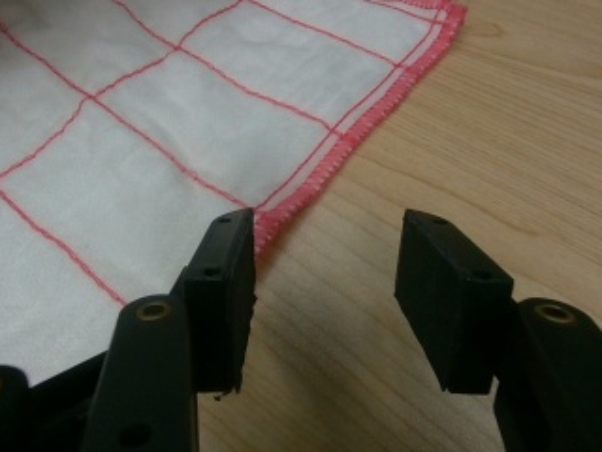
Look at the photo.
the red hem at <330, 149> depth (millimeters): 150
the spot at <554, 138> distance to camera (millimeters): 156
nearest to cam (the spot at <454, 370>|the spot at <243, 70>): spot at <454, 370>
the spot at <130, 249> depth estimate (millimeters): 128
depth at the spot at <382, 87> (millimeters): 167
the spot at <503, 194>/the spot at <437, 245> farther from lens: spot at <503, 194>
